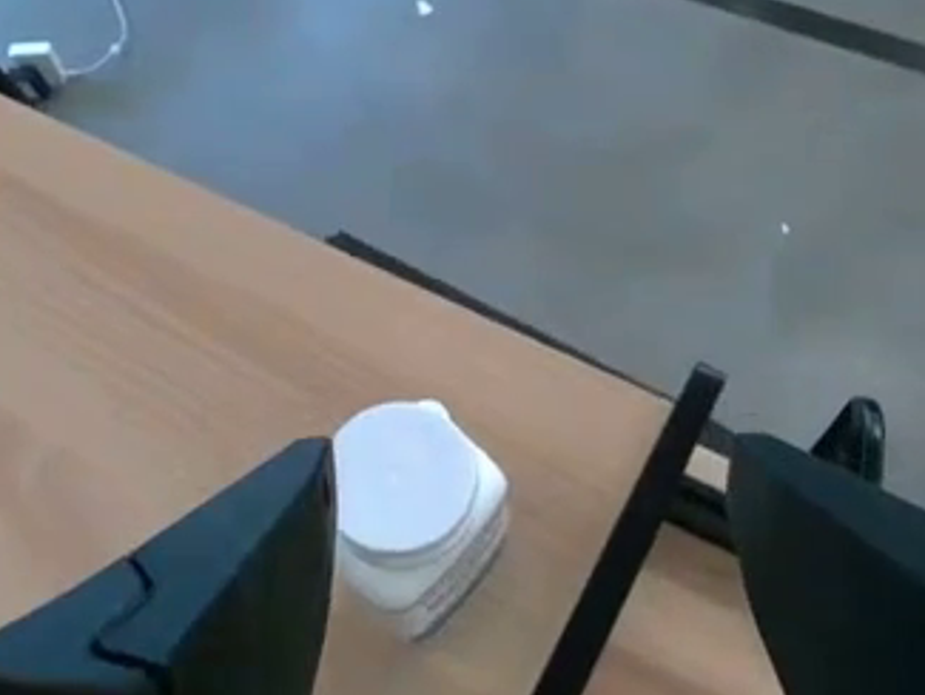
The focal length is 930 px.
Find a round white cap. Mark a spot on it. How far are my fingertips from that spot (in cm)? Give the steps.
Where the fingertips would meet: pixel (548, 475), depth ≈ 10.9 cm
Round white cap: pixel (405, 468), depth ≈ 22.9 cm
Ahead = object depth - fingertip depth = 22.9 - 10.9 = 12.0 cm
Right of the fingertips ≈ -2.4 cm
Down from the fingertips ≈ 1.9 cm
Total distance = √(ahead² + right² + down²) = √(12.0² + (-2.4)² + 1.9²) = 12.4 cm
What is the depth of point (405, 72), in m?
1.763
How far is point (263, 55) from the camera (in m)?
1.802
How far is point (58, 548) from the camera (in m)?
0.307
